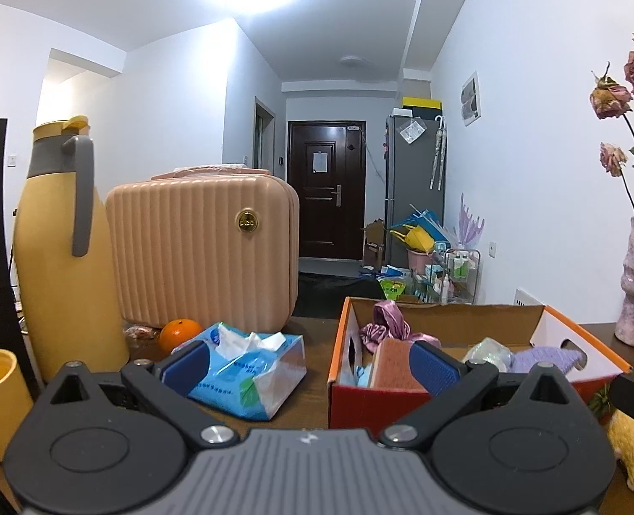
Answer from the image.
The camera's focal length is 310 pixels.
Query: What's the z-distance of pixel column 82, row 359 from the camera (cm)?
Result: 27.0 cm, roughly.
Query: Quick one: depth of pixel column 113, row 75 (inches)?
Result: It's about 97.7 in away.
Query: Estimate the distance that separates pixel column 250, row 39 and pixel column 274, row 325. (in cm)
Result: I get 347.6 cm.
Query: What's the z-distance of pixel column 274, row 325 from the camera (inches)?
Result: It's 16.5 in away.
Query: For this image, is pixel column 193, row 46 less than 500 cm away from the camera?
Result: yes
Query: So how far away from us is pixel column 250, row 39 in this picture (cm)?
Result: Looks like 277.0 cm.
